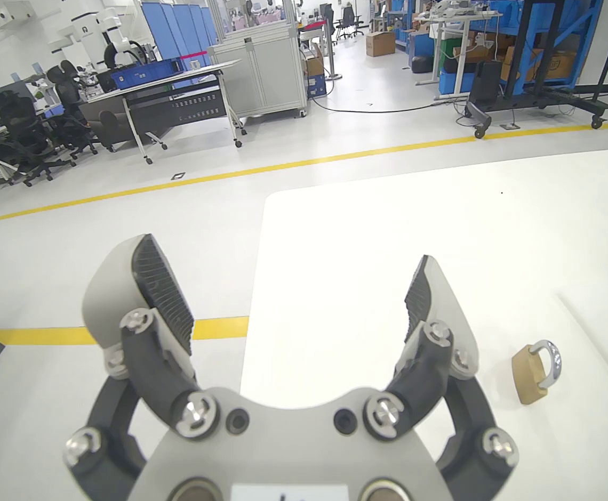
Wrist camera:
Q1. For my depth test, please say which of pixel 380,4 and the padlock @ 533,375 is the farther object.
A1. Pixel 380,4.

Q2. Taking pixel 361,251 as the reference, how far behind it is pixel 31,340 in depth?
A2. 0.85 meters.

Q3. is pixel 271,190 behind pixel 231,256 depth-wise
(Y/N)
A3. Y.

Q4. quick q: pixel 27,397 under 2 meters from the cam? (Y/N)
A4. Y.

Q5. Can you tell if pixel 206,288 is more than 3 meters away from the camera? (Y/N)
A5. N.

